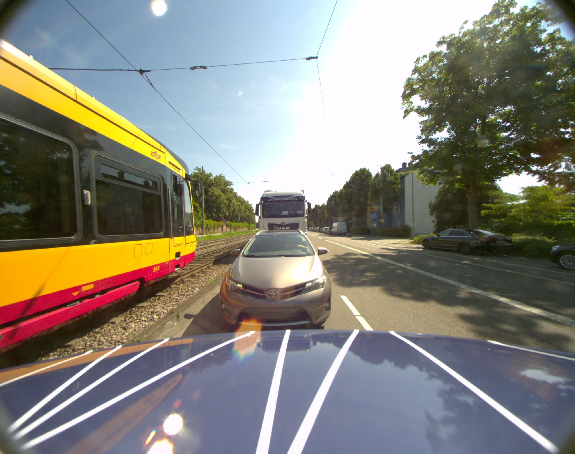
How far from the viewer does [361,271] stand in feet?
23.2

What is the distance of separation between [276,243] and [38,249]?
338cm

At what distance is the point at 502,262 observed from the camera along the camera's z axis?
9429 millimetres

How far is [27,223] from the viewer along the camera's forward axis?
2432 millimetres

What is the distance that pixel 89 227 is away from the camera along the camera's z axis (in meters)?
3.44

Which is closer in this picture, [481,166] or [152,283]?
[152,283]

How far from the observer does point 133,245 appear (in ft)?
11.1

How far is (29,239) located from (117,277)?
3.54 ft

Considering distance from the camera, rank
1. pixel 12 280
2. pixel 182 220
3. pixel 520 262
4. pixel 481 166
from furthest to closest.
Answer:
pixel 481 166 → pixel 520 262 → pixel 182 220 → pixel 12 280

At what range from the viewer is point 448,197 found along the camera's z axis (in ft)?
64.9

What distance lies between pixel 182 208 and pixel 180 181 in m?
0.84

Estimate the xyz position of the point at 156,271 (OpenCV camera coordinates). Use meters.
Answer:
(-2.79, 0.90, 4.27)

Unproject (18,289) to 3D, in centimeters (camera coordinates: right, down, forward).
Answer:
(-271, 60, 203)

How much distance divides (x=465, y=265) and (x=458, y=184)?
11.6 meters

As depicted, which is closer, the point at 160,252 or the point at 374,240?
the point at 160,252

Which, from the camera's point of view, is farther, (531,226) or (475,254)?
(531,226)

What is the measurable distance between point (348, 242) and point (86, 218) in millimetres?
19057

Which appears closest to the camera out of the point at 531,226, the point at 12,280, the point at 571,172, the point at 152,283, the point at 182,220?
the point at 12,280

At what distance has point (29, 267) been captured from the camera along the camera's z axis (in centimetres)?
209

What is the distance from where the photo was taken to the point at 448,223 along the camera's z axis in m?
20.2

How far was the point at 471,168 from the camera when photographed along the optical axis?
12.3 m

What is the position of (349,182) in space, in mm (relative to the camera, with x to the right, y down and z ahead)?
(12550, -9686, 42007)

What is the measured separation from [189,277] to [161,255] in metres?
2.36
